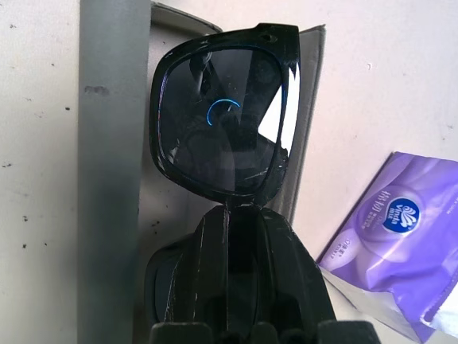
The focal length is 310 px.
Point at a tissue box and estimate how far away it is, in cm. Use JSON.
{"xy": [395, 259], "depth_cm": 20.7}
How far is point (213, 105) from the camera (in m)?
0.113
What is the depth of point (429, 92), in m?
0.266
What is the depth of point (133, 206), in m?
0.124
